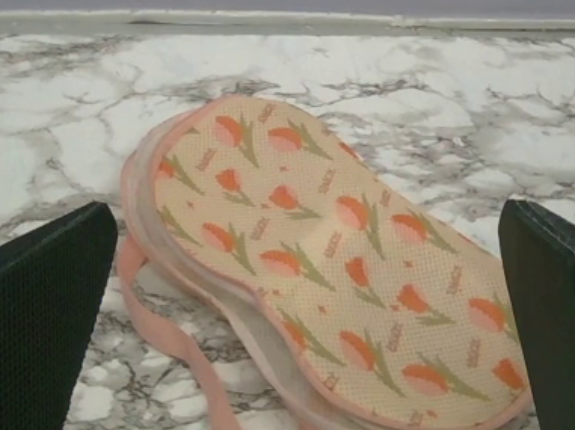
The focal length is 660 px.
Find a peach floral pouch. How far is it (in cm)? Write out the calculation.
Location: (361, 297)
Endpoints: (195, 374), (421, 210)
Size in the image = √((421 - 195)² + (374 - 210)²) = 279 px
Physical size ≈ 19.7 cm
Distance = focal length × physical size / size in the image = 660 × 19.7 / 279 = 46.6 cm
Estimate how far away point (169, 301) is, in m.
0.44
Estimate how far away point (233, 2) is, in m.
0.66
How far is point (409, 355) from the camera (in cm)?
42.3
